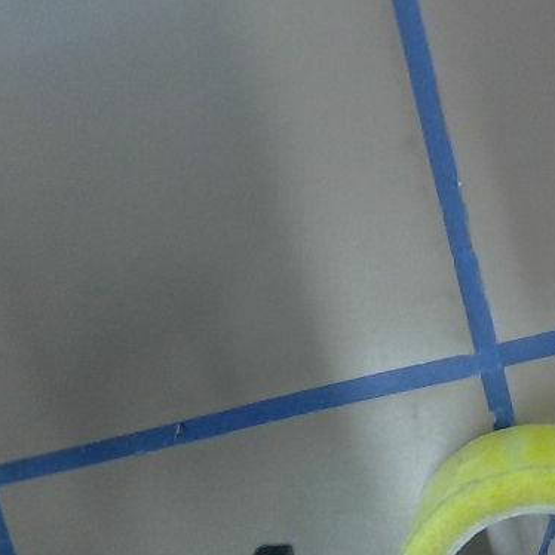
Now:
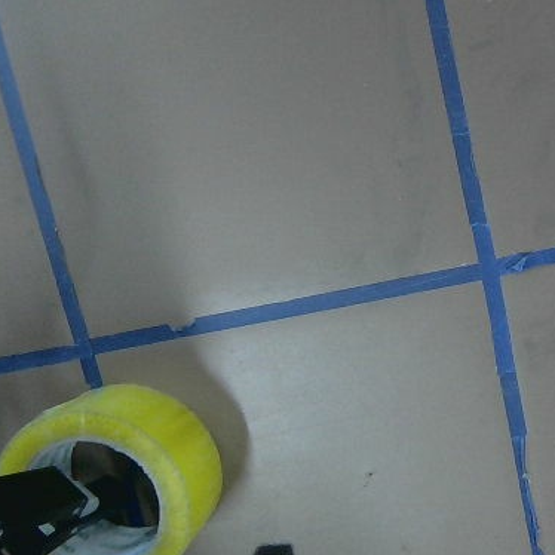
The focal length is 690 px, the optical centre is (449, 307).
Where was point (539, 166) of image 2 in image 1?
out of view
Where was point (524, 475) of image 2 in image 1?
out of view
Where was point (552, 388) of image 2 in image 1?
out of view
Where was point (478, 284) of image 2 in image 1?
out of view
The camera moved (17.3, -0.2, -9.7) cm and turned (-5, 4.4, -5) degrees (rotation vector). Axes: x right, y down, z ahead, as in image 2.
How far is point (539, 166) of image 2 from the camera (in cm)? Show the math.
In image 1: out of view, so can't triangulate
Estimated depth ≈ 38.4 cm
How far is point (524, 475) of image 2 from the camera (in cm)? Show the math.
In image 1: out of view, so can't triangulate
Estimated depth ≈ 41.9 cm
